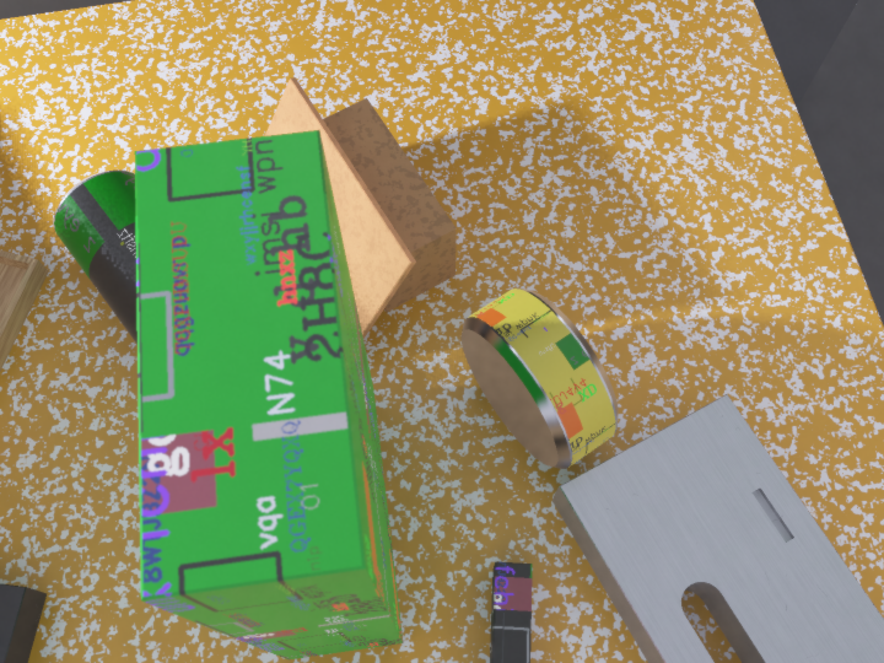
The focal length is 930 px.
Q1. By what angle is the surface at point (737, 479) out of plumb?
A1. Around 90 deg

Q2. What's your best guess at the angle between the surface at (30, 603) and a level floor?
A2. Around 90 deg

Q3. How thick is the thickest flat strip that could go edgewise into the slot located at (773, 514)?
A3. Around 5 mm

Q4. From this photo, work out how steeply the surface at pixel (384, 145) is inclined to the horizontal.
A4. Around 0 deg

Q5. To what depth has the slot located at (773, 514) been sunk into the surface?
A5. Around 3 mm

